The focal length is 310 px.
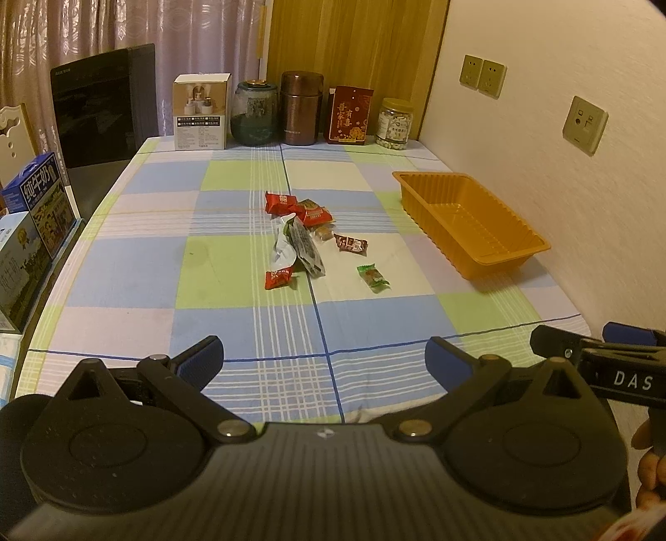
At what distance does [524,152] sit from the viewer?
53.7 centimetres

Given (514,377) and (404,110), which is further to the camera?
(404,110)

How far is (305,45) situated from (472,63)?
0.448m

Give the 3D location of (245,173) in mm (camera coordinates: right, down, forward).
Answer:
(-168, -194, 637)

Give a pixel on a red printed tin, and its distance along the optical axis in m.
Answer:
(349, 115), 0.767 m

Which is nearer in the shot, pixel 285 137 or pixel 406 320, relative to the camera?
pixel 406 320

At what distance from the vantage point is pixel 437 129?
0.843 m

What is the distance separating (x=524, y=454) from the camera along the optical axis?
0.044m

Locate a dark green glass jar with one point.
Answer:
(255, 113)

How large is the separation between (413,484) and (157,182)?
673mm

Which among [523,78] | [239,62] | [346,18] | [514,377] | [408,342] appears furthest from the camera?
[239,62]

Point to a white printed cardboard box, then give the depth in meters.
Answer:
[202,111], 0.644 meters

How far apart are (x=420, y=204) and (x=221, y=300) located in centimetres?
34.2

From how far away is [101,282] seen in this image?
14.12 inches

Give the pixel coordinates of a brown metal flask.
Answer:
(301,107)

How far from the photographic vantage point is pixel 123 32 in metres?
1.020

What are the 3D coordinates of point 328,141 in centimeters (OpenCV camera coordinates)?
(1.4, -33.6, 81.4)

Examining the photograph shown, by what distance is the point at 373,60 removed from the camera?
2.458 ft

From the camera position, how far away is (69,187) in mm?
802

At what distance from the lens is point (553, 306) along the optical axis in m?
0.429

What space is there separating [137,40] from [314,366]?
1.784m
